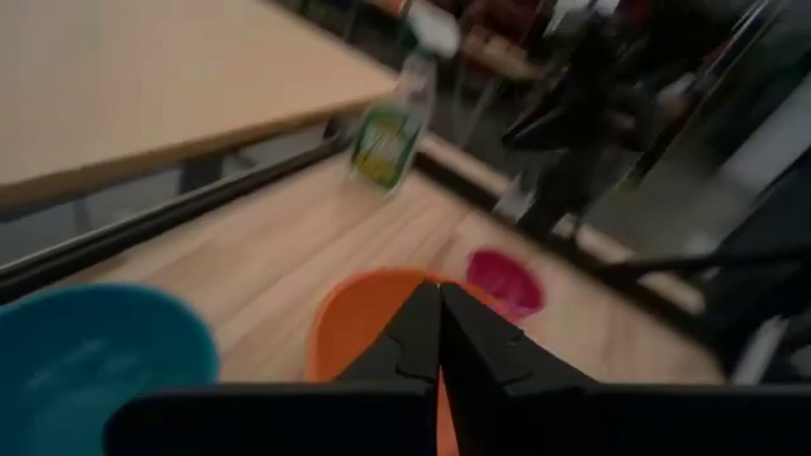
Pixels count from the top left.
You point straight at the blue bowl near (x=103, y=342) after moving 0.252 meters left and 0.136 meters down.
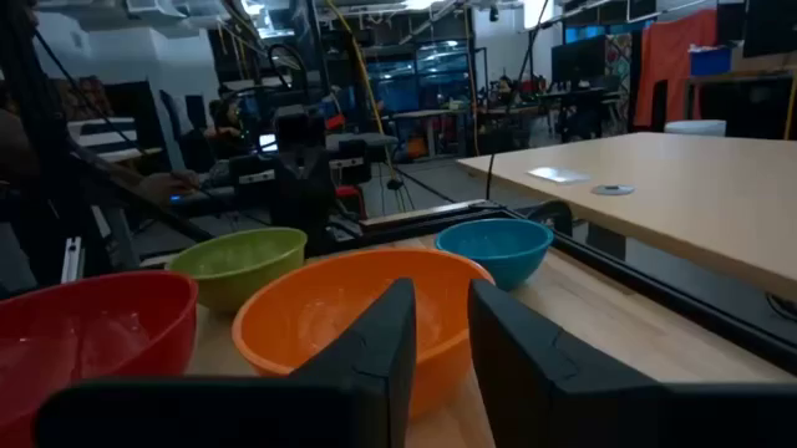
You point straight at the orange bowl near (x=300, y=311) after moving 0.114 meters left and 0.172 meters down.
